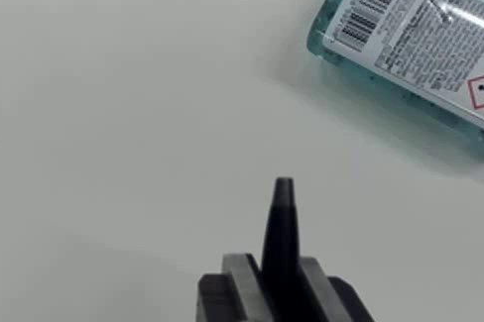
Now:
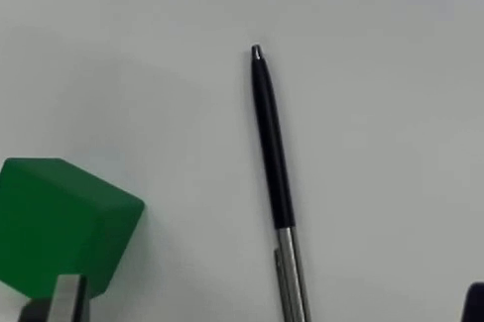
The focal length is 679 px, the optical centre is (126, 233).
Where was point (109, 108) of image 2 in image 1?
[147, 307]
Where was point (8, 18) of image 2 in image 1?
[46, 220]
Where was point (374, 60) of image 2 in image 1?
[404, 269]
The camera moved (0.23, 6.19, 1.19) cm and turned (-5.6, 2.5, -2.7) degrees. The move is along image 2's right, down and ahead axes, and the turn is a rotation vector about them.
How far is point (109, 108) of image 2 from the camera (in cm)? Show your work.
Same point in image 1: (147, 307)
Lens distortion: small
Without the rotation = (147, 307) rotated by (5.6, -2.5, 2.7) degrees = (115, 241)
Shift in y = 241 − 108 = 133 px
Pixels from centre = 241 − 233 = 8 px
Depth = (focal length × move down − pixels from centre × move ahead) / shift = (679 × 6.19 − 8 × 1.19) / 133 = (4203.01 − 9.52) / 133 = 4193.49 / 133 = 31.5 cm
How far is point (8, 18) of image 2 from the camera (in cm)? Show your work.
Same point in image 1: (46, 220)
Lens distortion: small
Without the rotation = (46, 220) rotated by (5.6, -2.5, 2.7) degrees = (17, 148)
Shift in y = 148 − 18 = 130 px
Pixels from centre = 148 − 233 = -85 px
Depth = (focal length × move down − pixels from centre × move ahead) / shift = (679 × 6.19 − (-85) × 1.19) / 130 = (4203.01 − (-101.15)) / 130 = 4304.16 / 130 = 33.1 cm
